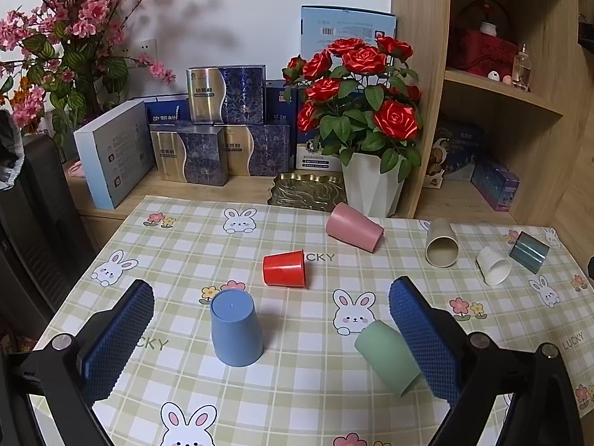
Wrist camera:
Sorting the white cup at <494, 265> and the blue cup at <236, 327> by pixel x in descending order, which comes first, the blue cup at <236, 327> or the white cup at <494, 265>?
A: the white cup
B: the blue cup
A
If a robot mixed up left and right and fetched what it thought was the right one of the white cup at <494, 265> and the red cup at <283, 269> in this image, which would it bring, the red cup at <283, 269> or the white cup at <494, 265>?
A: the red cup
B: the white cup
A
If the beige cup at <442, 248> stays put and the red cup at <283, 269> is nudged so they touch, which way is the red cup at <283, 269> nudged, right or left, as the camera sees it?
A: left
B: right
B
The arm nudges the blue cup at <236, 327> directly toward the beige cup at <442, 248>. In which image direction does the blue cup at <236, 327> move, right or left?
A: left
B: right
B
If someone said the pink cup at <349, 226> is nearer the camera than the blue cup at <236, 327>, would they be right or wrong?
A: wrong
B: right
A
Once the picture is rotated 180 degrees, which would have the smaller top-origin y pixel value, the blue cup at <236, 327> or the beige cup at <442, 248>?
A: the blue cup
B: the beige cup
A
